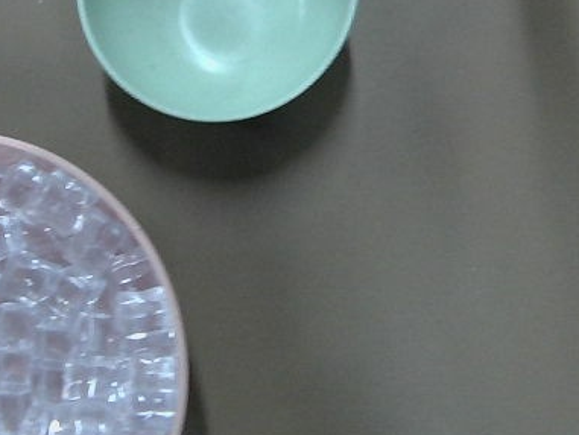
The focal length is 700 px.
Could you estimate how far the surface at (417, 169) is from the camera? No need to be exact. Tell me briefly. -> 38cm.
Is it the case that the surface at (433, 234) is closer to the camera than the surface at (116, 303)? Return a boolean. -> False
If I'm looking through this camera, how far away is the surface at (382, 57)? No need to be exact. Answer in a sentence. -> It's roughly 38cm from the lens.
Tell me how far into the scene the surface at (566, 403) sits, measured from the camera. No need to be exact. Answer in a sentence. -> It's about 37cm away.
